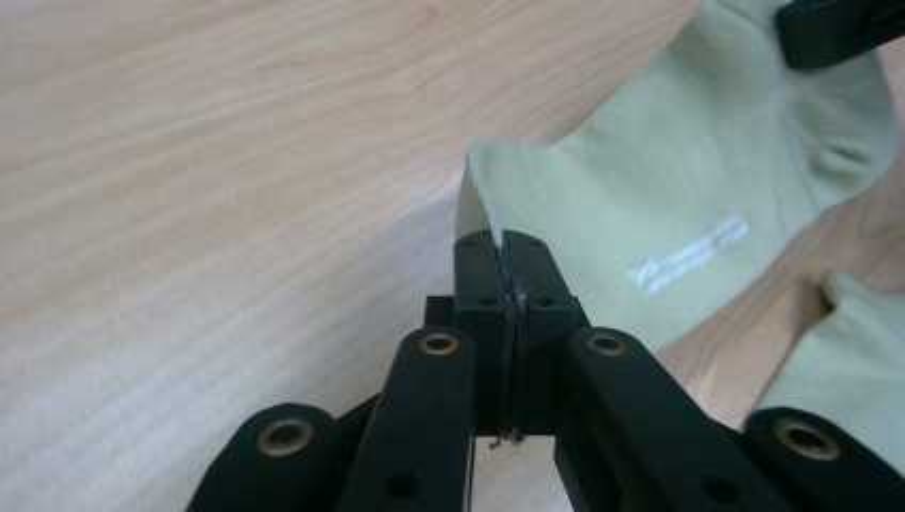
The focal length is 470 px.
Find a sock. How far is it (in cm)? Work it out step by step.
Location: (667, 197)
Edges: (628, 85), (751, 280)
Apparent size = √((751 - 628)² + (280 - 85)²) = 231 px
True size ≈ 8.3 cm
Distance from the camera = focal length × true size / apparent size = 470 × 8.3 / 231 = 16.9 cm
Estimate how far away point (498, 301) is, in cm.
8.3
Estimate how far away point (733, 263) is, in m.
0.16
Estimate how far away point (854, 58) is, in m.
0.15
